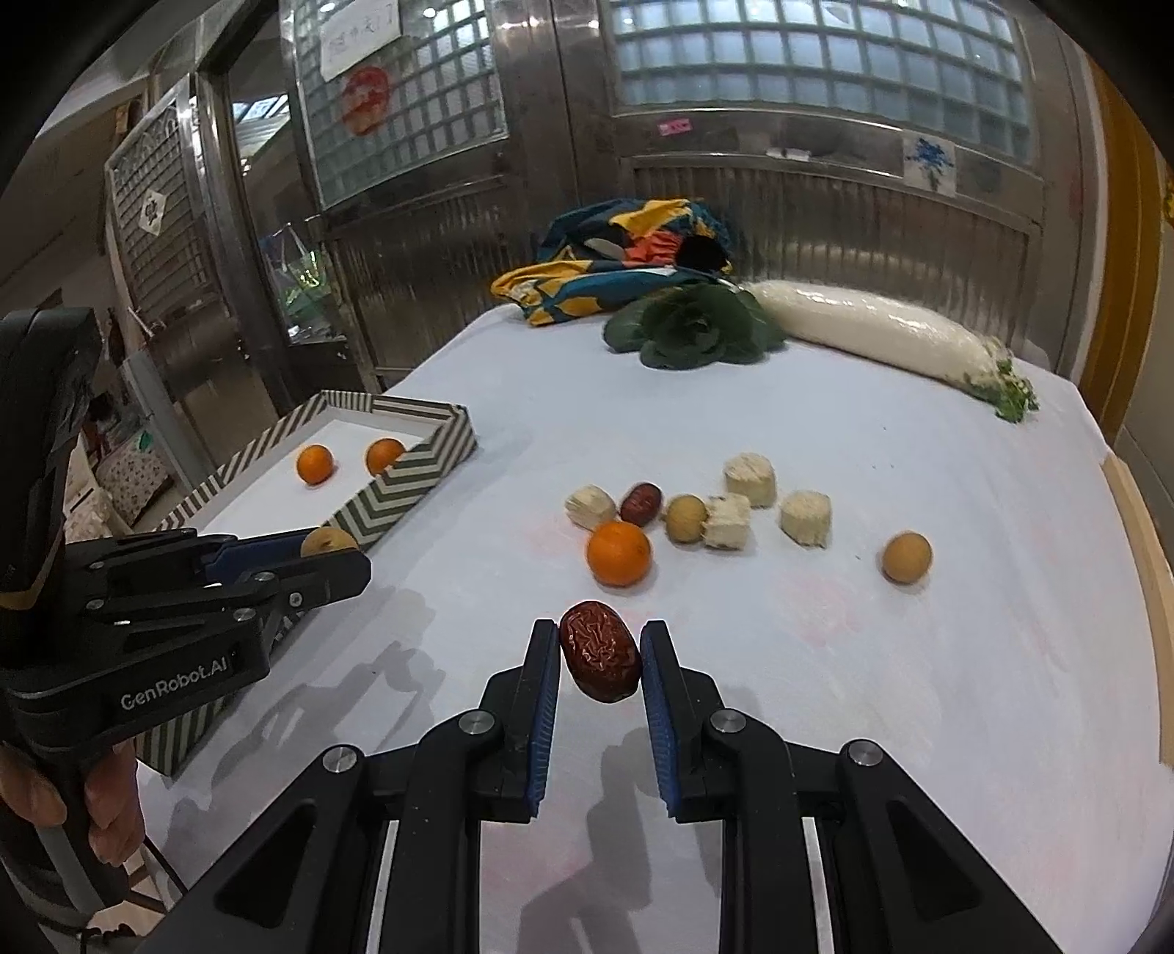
To avoid crossing, the arm entering from the image's right edge should take which object, the smaller orange near 385,452 or the red date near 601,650?
Answer:
the red date
In a depth image where larger numbers mean farther from the camera, which would have the larger value, the red date or the smaller orange near 385,452?
Answer:
the smaller orange
If the red date should be pushed away from the smaller orange near 385,452, do the fingers go on its left or right side in the camera image?
Answer:
left
Turn the image upside down: which of the red date or the smaller orange near 385,452 would now appear lower?
Answer:
the smaller orange
If the smaller orange near 385,452 and the red date were towed in a line straight toward the camera, would the red date be in front?
Answer:
yes
If the robot must leave behind whichever item appears nearer the top of the photo, which of the smaller orange near 385,452 or the red date does it take?
Answer:
the red date
